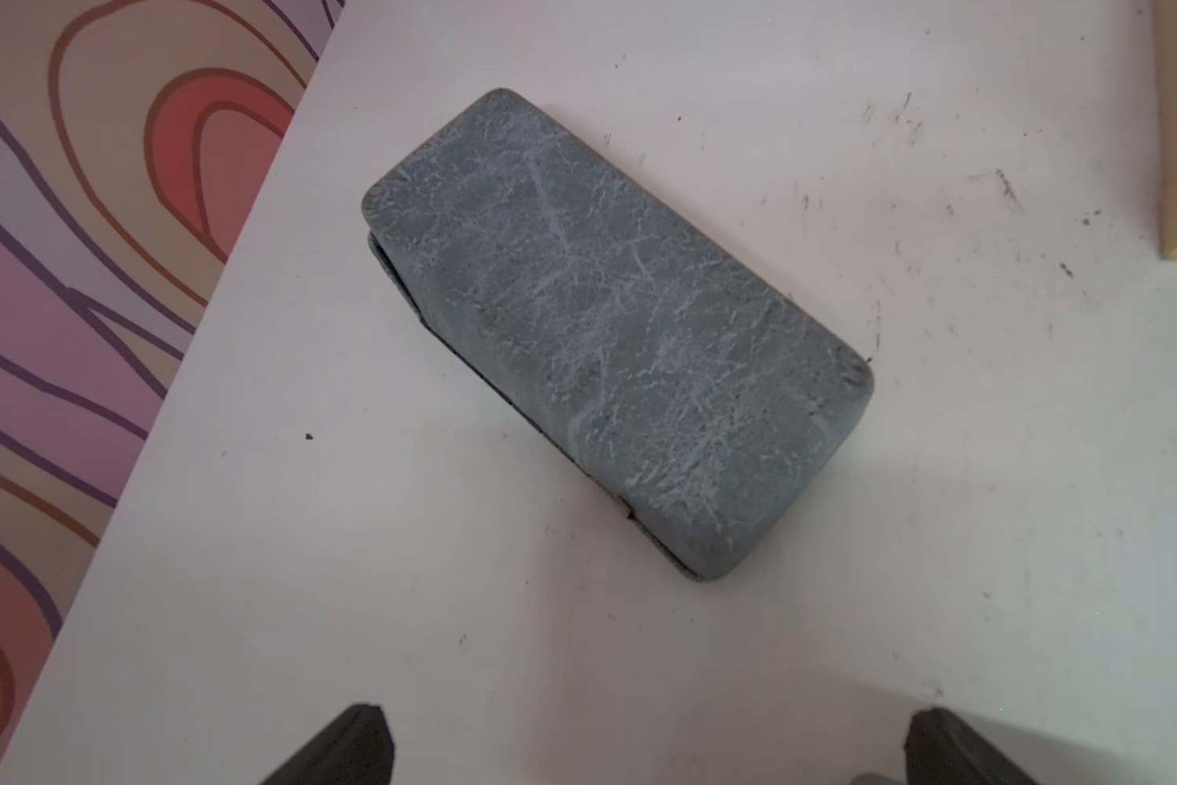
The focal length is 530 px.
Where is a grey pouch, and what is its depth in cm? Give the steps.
Location: (612, 333)
Opposite edges: (520, 412), (694, 227)
Span in pixels = sqrt((694 - 520)^2 + (412 - 227)^2) = 254 px
Real span ≈ 7.0 cm
Distance = focal length * real span / span in pixels = 530 * 7.0 / 254 = 14.6 cm
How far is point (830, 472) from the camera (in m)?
0.148
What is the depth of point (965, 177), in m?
0.167
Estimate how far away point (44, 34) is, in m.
0.202
